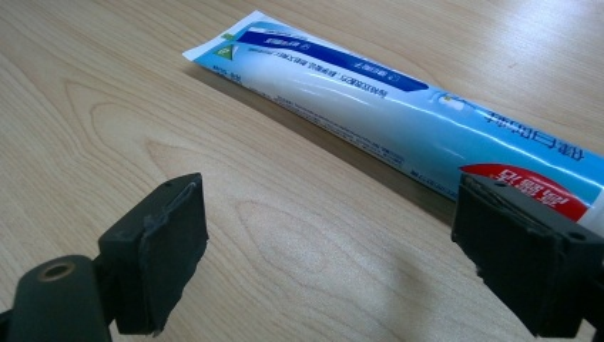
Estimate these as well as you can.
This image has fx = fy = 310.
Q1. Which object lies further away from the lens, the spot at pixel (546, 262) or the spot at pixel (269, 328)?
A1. the spot at pixel (269, 328)

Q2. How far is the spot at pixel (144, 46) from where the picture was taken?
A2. about 7 inches

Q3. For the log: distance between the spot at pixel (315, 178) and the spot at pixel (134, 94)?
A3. about 4 inches

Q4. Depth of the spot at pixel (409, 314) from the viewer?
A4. about 4 inches

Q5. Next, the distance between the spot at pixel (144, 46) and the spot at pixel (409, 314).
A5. about 8 inches

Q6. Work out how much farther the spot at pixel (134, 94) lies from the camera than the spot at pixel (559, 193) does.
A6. about 3 inches

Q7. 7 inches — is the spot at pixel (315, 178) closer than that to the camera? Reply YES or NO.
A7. YES

